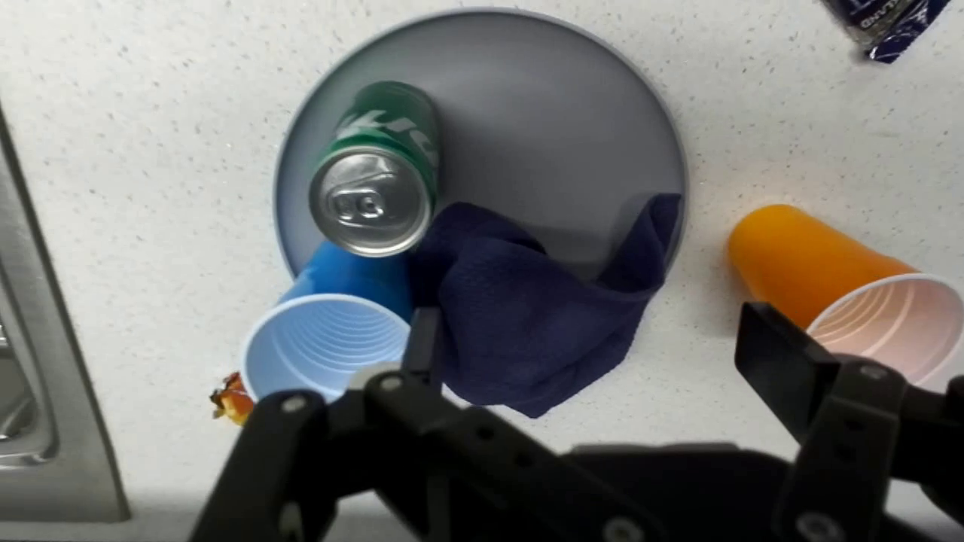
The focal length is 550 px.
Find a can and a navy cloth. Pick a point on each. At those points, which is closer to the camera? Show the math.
Can: pixel (373, 193), depth ≈ 24.7 cm
Navy cloth: pixel (540, 326), depth ≈ 33.7 cm
Compare the depths: 24.7 < 33.7
Answer: can
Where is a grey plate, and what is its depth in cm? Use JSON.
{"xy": [560, 145], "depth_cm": 34.5}
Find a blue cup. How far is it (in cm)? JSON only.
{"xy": [333, 330], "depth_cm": 30.9}
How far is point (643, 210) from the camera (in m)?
0.357
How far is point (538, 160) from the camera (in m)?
0.350
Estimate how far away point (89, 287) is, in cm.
38.9
